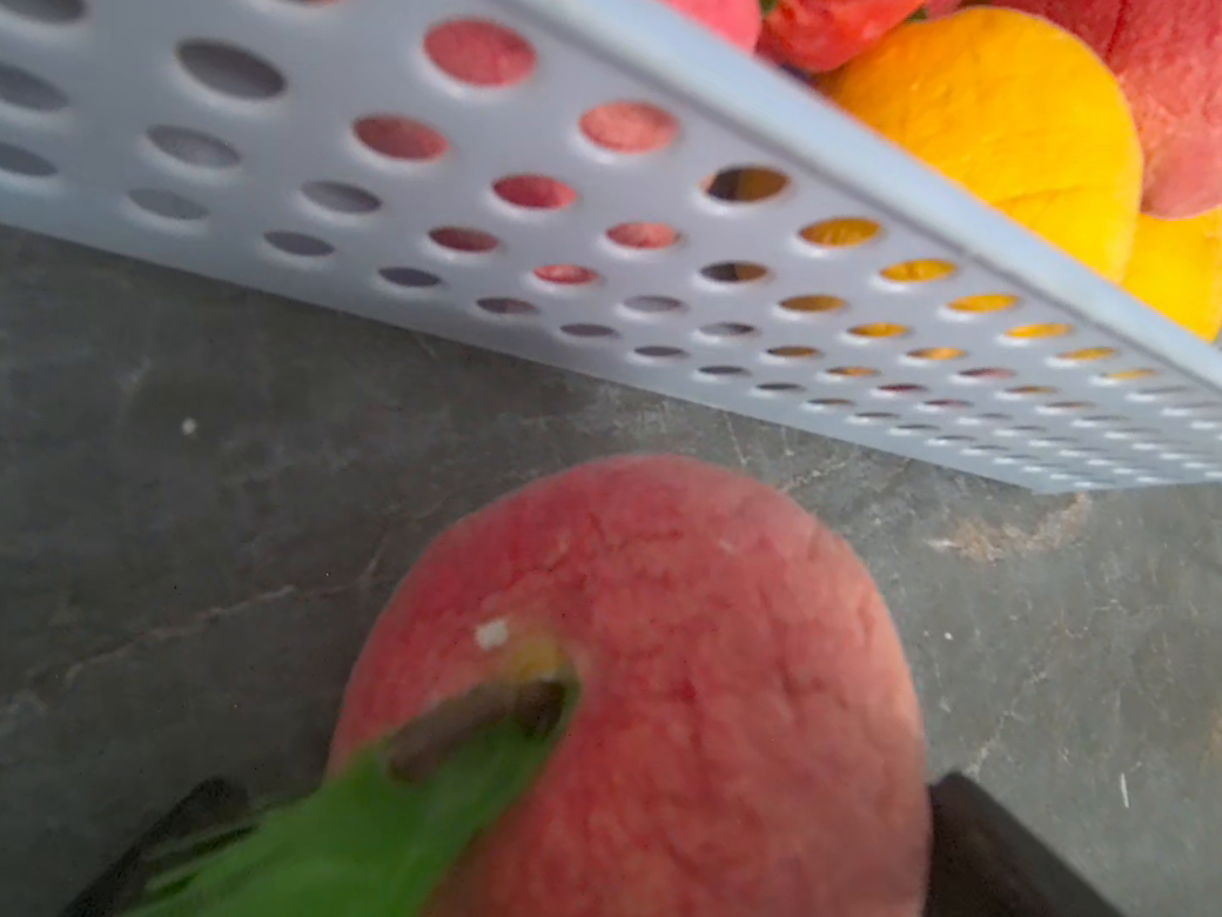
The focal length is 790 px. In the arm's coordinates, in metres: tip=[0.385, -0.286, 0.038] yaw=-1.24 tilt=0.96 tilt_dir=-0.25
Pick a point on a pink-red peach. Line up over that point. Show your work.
Pink-red peach: pixel (683, 905)
Spot straight below the gripper: (578, 808)
Offset right in the image ≈ -0.009 m, after correcting for the viewing angle (in raw pixels, the point is right of the landing spot)
Offset up in the image ≈ -0.001 m
Image right, in the arm's axes = (cos(yaw), sin(yaw)) = (cos(-1.24), sin(-1.24)) = (0.325, -0.946)
Image up, in the arm's axes = (-sin(yaw), cos(yaw)) = (0.946, 0.325)
Move = offset right × image right + offset up × image up = -0.009 × (0.325, -0.946) + (-0.001) × (0.946, 0.325) = (-0.004, 0.008) m
Goal = tip + move = (0.385, -0.286) + (-0.004, 0.008) = (0.381, -0.278) m
Length of the move = √((-0.004)² + 0.008²) = 0.009 m
Lined up to begin with (within 0.02 m)? 0.009 < 0.02, so yes
